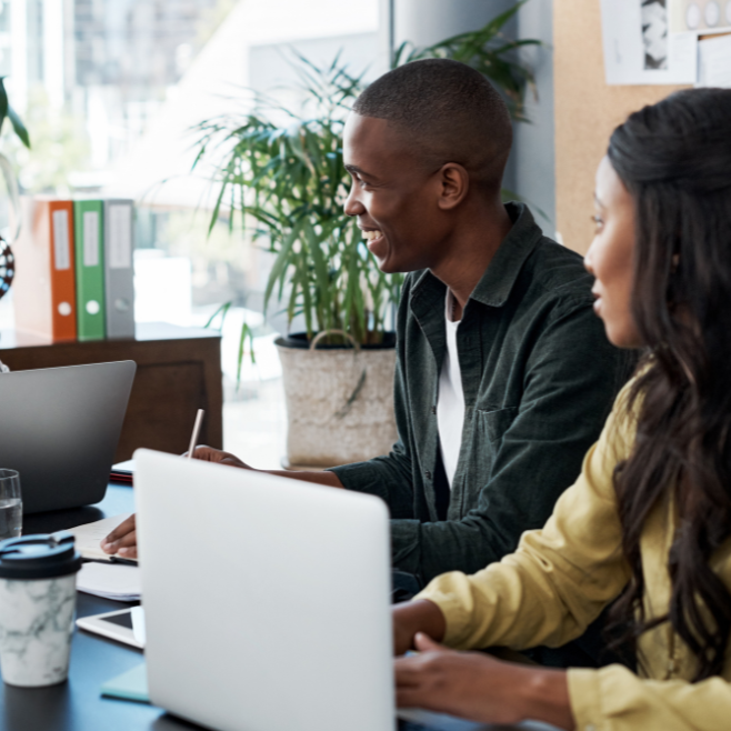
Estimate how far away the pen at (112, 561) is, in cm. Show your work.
Edge pixels: (80, 557), (137, 562)
Real size across the view ~ 6.6 cm
Apparent size = sqrt((137 - 80)**2 + (562 - 557)**2) = 57 px
Focal length ~ 1040 px
Distance = focal length * real size / apparent size = 1040 * 6.6 / 57 = 120.4 cm
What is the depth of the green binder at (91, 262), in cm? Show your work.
Edge pixels: (87, 200), (91, 339)
Real size across the view ~ 35.8 cm
Apparent size = sqrt((91 - 87)**2 + (339 - 200)**2) = 139 px
Distance = focal length * real size / apparent size = 1040 * 35.8 / 139 = 267.9 cm
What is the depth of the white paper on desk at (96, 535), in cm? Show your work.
Edge pixels: (70, 532), (131, 515)
Real size across the view ~ 7.8 cm
Apparent size = sqrt((131 - 70)**2 + (532 - 515)**2) = 63 px
Distance = focal length * real size / apparent size = 1040 * 7.8 / 63 = 128.8 cm
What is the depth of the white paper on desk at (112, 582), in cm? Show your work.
Edge pixels: (76, 579), (140, 585)
Real size across the view ~ 6.9 cm
Apparent size = sqrt((140 - 76)**2 + (585 - 579)**2) = 64 px
Distance = focal length * real size / apparent size = 1040 * 6.9 / 64 = 112.1 cm
